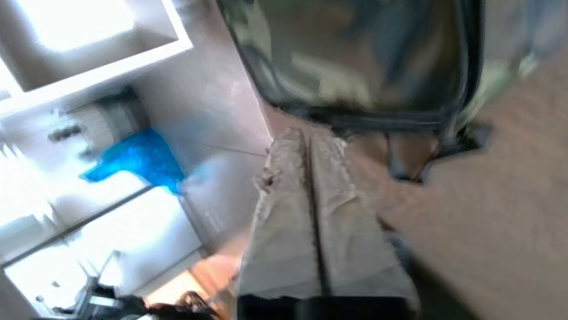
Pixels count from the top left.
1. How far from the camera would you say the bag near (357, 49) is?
307 millimetres.
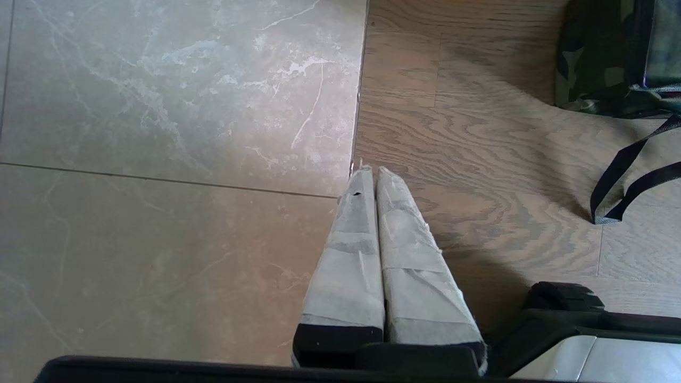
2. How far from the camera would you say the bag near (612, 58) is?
461 millimetres.
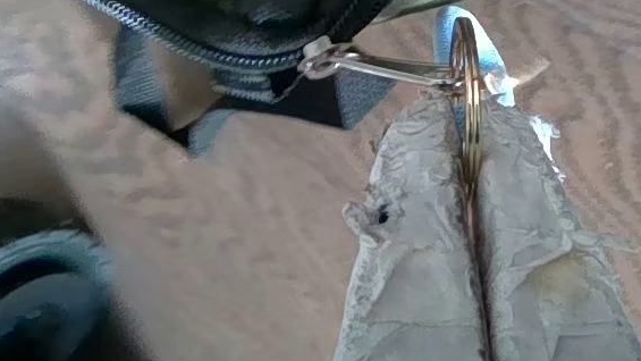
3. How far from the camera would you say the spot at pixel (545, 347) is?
78 millimetres.
